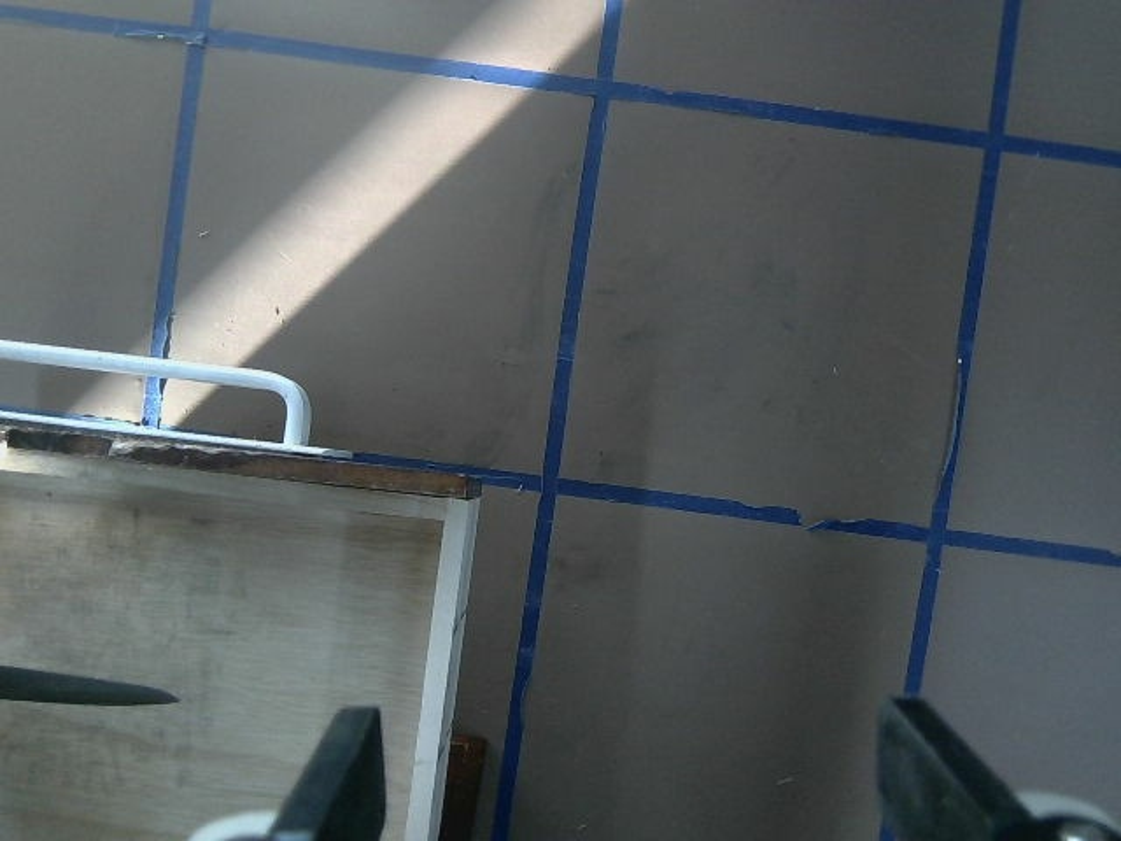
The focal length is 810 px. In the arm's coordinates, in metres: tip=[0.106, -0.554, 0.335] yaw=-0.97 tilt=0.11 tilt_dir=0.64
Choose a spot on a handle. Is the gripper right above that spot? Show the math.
Handle: pixel (21, 351)
Where the gripper would land: (589, 524)
Offset right in the image ≈ -0.253 m
Offset up in the image ≈ 0.097 m
Image right, in the arm's axes = (cos(yaw), sin(yaw)) = (cos(-0.97), sin(-0.97)) = (0.565, -0.825)
Image up, in the arm's axes = (-sin(yaw), cos(yaw)) = (0.825, 0.565)
Move = offset right × image right + offset up × image up = -0.253 × (0.565, -0.825) + 0.097 × (0.825, 0.565) = (-0.063, 0.264) m
New position = tip + move = (0.106, -0.554) + (-0.063, 0.264) = (0.043, -0.290) m
Distance to move = √((-0.063)² + 0.264²) = 0.271 m
Lined up (within 0.02 m)? 0.271 ≥ 0.02, so no
